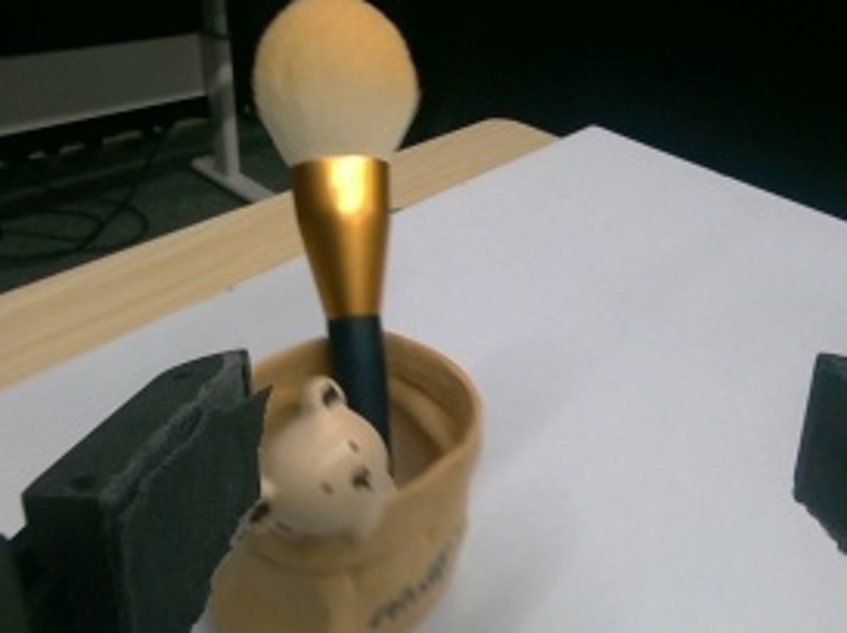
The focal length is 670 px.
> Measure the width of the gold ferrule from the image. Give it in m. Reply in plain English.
About 0.023 meters across.
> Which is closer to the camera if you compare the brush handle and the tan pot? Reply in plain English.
I'd say the tan pot.
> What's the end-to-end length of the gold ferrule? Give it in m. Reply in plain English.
0.046 meters or so.
